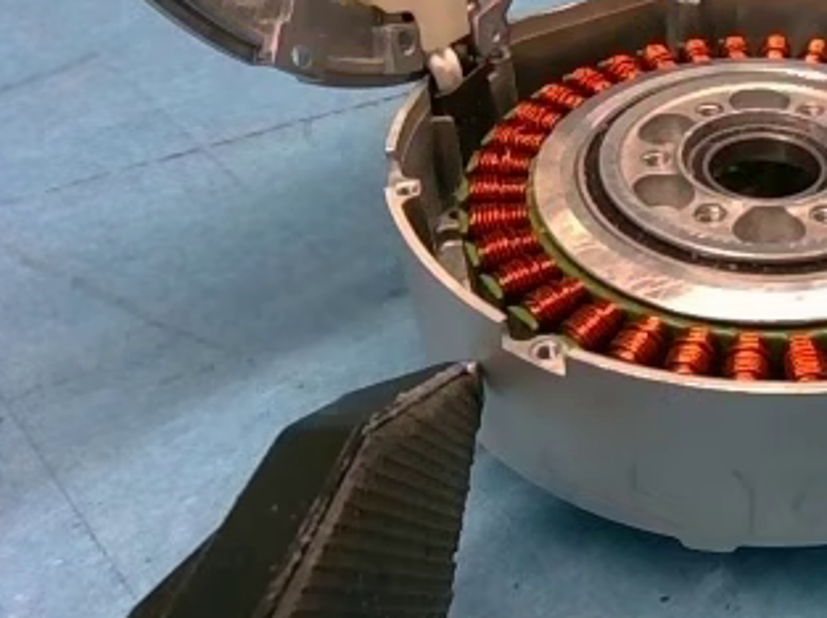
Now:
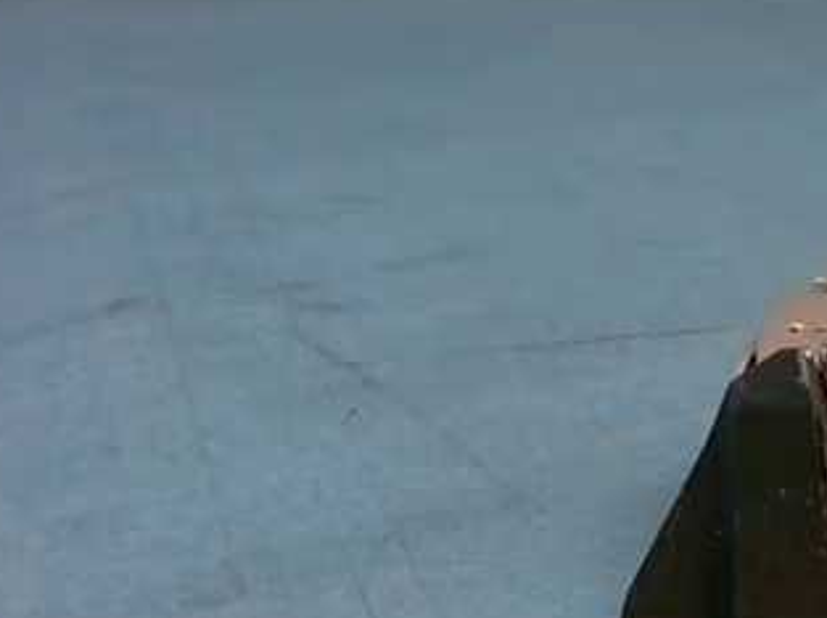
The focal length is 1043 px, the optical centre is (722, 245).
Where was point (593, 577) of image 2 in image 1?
[278, 410]
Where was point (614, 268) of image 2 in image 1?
hidden
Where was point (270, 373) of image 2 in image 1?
out of view
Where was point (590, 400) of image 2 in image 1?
[265, 201]
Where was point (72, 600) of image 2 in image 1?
out of view
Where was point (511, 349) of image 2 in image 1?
[160, 161]
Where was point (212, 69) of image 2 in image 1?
out of view
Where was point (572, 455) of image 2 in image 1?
[244, 271]
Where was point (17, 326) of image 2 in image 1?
out of view
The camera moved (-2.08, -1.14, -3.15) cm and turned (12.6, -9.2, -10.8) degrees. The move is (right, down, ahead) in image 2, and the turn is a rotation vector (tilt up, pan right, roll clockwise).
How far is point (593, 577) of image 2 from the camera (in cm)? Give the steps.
Match in image 1: (278, 410)
Lens distortion: small
With the camera's turn undone = (278, 410) rotated by (-12.6, 9.2, 10.8) degrees = (403, 567)
Disparity in x = 403 − 593 = -190 px
Pixels from centre = 403 − 722 = -319 px
Depth = (focal length × move right − pixels from centre × move ahead) / disparity = (1043 × (-2.08) − (-319) × (-3.15)) / (-190) = (-2169.44 − 1004.85) / (-190) = -3174.29 / (-190) = 16.7 cm
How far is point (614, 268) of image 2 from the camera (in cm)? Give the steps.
Match in image 1: hidden, so can't triangulate
Estimated depth ≈ 25.4 cm
